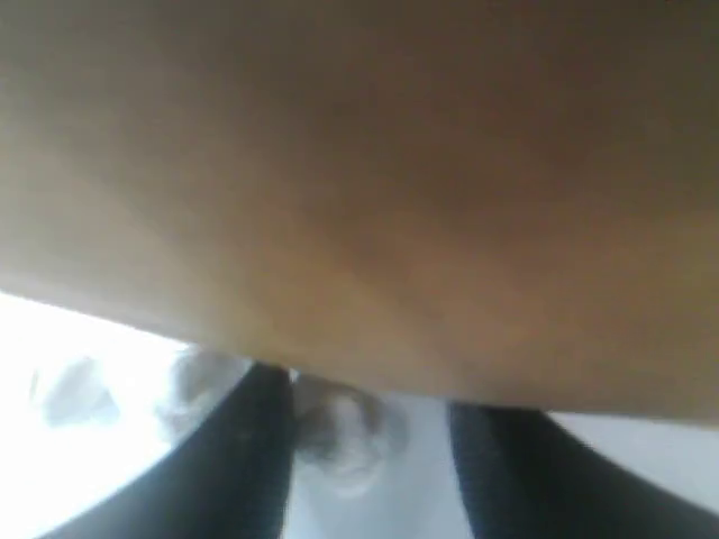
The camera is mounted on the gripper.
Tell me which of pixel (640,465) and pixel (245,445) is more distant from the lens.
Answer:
pixel (640,465)
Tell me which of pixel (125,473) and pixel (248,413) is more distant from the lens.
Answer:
pixel (125,473)
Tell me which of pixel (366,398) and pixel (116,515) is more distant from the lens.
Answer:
pixel (366,398)
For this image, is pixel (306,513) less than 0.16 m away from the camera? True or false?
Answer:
True
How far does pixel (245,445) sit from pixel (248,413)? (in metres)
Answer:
0.009
